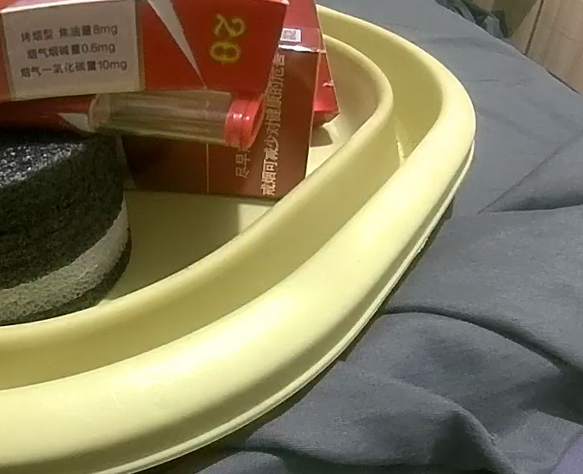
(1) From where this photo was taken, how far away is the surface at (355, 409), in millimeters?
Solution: roughly 118 millimeters
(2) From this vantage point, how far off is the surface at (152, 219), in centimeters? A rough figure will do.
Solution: roughly 18 centimeters
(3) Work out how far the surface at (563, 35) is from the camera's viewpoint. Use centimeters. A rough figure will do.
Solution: roughly 159 centimeters
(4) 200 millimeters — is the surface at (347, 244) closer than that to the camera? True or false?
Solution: true
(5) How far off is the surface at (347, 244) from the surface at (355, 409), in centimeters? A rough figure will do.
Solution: roughly 4 centimeters
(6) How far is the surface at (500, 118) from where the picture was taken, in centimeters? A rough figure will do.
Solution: roughly 29 centimeters
